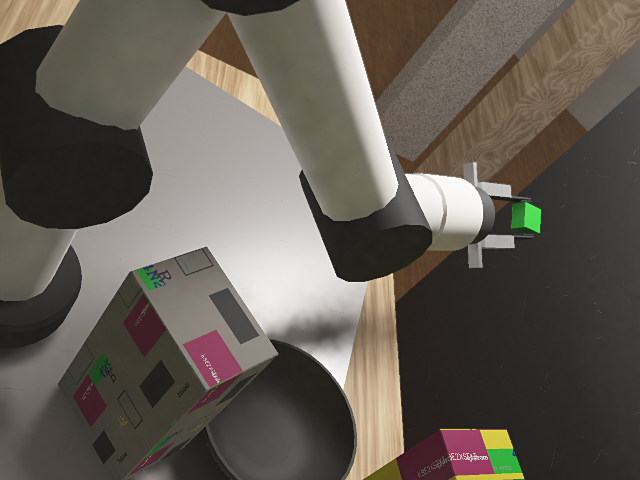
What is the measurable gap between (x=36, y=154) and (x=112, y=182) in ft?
0.18

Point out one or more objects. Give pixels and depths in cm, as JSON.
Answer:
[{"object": "block", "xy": [525, 218], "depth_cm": 84.5}]

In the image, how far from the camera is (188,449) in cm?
63.0

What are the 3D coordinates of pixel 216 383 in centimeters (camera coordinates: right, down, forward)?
(-6.6, 9.1, 47.7)

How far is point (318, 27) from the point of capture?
0.44 metres

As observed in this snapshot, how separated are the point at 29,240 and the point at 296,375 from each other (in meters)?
0.29

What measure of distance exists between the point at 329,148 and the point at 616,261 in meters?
0.54

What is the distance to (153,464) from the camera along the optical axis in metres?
0.60

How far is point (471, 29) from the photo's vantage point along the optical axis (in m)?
2.39

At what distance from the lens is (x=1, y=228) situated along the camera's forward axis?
52.5 centimetres

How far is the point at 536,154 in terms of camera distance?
3.40 meters

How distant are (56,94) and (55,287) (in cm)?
21.8

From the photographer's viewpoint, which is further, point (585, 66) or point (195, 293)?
point (585, 66)

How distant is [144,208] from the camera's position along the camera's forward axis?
757mm

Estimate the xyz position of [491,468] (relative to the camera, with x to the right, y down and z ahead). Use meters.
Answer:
(0.123, 0.164, 0.540)

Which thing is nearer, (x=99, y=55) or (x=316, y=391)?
(x=99, y=55)

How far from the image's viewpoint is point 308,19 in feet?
1.41

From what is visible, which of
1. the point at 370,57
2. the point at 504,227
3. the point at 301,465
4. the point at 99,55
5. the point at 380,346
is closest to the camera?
the point at 99,55
